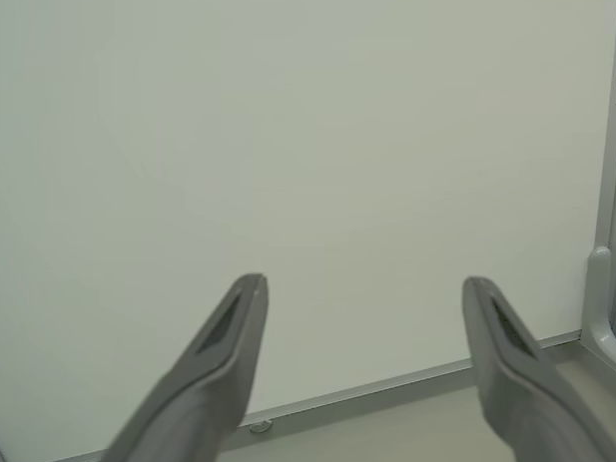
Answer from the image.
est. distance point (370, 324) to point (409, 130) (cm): 28
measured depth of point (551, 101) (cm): 65
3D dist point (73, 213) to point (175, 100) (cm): 18
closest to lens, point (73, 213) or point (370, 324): point (73, 213)
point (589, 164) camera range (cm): 69
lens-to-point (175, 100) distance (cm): 56
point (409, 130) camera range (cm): 63
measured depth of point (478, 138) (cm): 65
